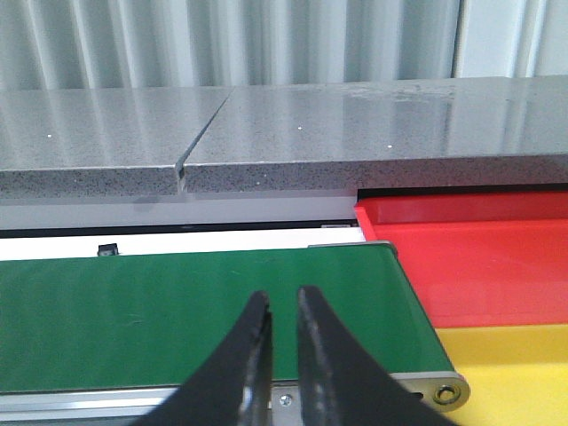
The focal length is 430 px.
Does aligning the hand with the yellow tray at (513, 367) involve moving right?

Yes.

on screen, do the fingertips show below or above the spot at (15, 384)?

Above.

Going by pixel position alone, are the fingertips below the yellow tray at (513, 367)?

No.

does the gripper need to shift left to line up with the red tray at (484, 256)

No.

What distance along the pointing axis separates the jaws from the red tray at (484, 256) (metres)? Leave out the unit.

0.324

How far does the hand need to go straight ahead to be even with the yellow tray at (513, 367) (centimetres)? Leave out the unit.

16.6

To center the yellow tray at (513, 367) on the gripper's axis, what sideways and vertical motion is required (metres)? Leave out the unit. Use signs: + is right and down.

[0.173, 0.162]

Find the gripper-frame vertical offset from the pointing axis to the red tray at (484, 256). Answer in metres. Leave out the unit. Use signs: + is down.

0.151

